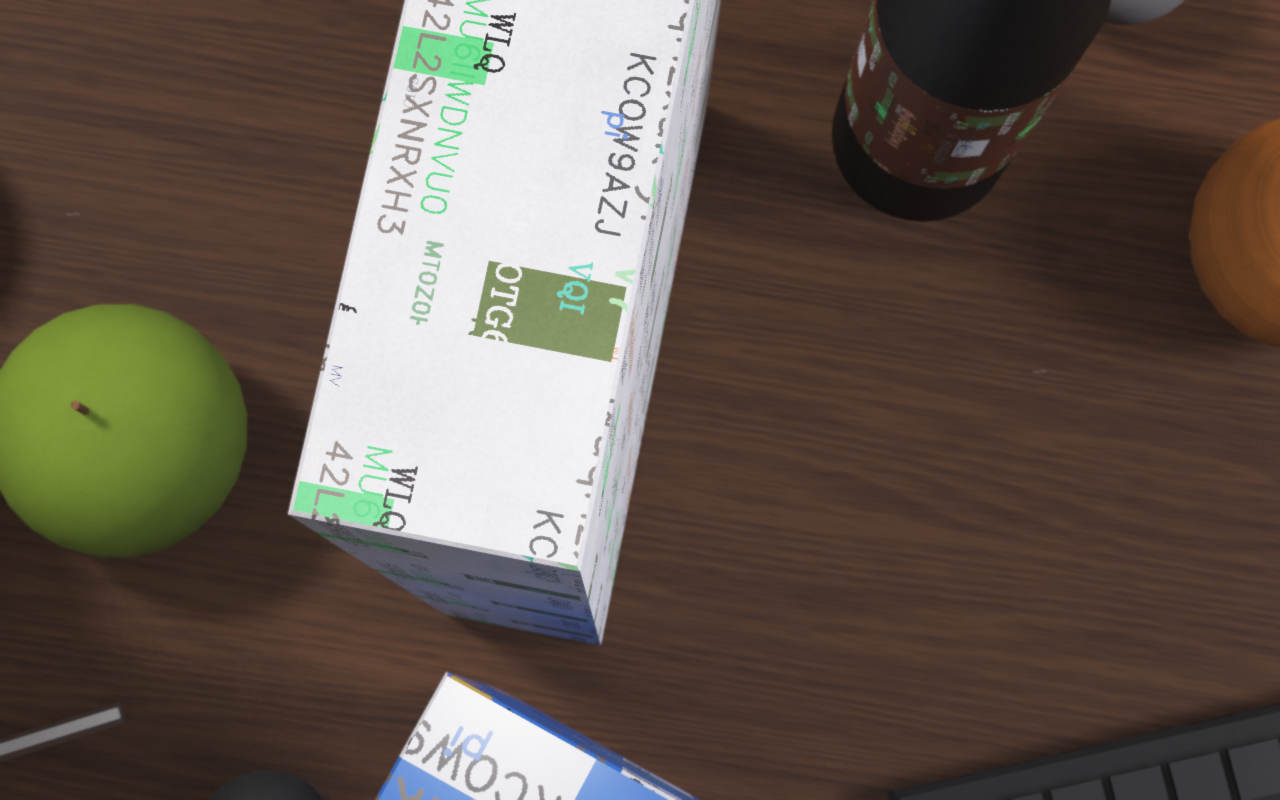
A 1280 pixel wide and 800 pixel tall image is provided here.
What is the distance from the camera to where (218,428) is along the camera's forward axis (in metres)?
0.564

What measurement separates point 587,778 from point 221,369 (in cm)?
21.8

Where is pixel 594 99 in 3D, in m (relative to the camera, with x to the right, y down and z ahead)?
(-0.008, -0.053, 0.335)

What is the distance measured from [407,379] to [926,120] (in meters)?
0.255

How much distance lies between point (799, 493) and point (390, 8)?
0.707 ft

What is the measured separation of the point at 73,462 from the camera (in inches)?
21.48

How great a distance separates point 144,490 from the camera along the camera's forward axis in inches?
21.70

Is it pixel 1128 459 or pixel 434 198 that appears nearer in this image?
pixel 434 198

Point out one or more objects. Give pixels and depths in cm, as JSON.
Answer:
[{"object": "box", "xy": [508, 302], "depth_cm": 32.9}]

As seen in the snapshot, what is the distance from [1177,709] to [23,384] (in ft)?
1.218

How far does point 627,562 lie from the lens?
61.2 cm

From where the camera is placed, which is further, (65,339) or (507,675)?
(507,675)

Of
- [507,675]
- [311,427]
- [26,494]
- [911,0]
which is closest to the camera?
[311,427]

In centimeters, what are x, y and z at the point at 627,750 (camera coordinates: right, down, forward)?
(-0.4, 11.2, 60.1)

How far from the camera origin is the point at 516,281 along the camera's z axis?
12.97 inches

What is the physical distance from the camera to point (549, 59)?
13.25 inches

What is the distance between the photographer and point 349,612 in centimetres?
60.8

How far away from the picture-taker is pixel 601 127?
1.097ft
